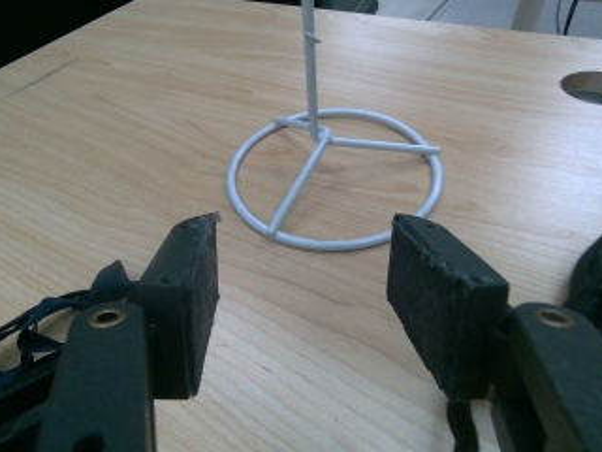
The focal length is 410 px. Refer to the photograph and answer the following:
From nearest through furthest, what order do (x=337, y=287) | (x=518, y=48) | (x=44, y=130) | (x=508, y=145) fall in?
(x=337, y=287)
(x=508, y=145)
(x=44, y=130)
(x=518, y=48)

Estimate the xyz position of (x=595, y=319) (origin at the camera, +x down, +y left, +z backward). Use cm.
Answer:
(3.8, -12.0, -17.6)

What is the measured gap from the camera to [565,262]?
214mm

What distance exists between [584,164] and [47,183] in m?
0.36

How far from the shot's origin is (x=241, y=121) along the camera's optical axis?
320mm

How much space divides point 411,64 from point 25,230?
1.082 ft

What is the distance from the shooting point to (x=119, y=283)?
0.657 feet

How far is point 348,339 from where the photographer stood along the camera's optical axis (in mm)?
192

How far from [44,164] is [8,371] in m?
0.18

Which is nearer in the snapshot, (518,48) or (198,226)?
(198,226)

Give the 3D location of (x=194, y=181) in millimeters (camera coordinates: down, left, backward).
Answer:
(-30, 73, -274)

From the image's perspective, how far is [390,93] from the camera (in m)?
0.34

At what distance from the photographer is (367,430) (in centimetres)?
16.5

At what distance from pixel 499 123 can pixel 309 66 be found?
0.512 feet

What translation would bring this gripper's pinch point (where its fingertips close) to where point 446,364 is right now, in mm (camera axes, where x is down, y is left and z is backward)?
(18, -27, 33)

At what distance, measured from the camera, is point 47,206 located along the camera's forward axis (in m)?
0.27

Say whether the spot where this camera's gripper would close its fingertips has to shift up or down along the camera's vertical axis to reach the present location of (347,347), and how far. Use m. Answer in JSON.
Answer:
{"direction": "down", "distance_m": 0.047}

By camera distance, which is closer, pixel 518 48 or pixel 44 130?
pixel 44 130

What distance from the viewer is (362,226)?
23.8 cm

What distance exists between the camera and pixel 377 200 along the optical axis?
9.92 inches

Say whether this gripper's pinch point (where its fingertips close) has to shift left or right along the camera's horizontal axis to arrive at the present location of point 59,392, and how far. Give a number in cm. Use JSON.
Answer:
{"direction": "left", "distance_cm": 3.3}

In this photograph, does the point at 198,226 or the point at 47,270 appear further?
the point at 47,270

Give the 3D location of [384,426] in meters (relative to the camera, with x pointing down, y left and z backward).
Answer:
(0.080, -0.033, -0.165)

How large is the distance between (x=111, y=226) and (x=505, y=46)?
1.187 ft

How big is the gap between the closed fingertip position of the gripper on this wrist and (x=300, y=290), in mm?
102

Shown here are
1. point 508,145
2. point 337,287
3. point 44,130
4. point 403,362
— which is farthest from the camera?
point 44,130

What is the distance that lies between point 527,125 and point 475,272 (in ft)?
0.86
